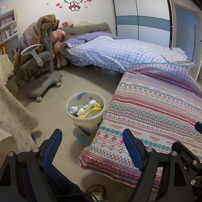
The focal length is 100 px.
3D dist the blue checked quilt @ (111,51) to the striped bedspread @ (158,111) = 28 inches
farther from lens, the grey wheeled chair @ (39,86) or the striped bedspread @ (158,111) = the grey wheeled chair
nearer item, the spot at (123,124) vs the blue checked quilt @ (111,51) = the spot at (123,124)
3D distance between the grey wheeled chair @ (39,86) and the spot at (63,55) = 30 inches
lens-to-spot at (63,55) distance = 55 inches
